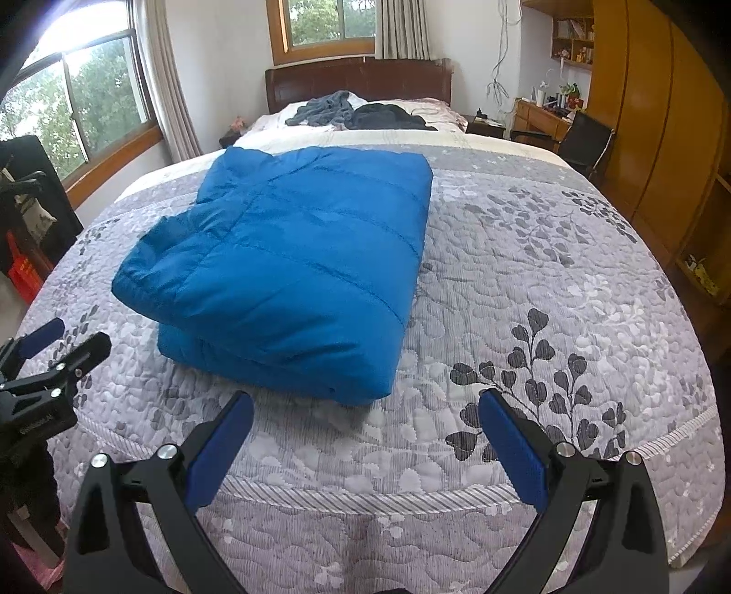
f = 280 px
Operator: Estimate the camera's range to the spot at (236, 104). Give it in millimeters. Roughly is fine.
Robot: The z-distance from the camera to the spot at (236, 104) is 2139mm.
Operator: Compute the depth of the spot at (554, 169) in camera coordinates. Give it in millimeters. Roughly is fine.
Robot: The distance from the camera to the spot at (554, 169) is 491mm.
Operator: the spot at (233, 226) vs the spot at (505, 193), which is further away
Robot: Between the spot at (233, 226) and the spot at (505, 193), the more distant from the lens is the spot at (505, 193).
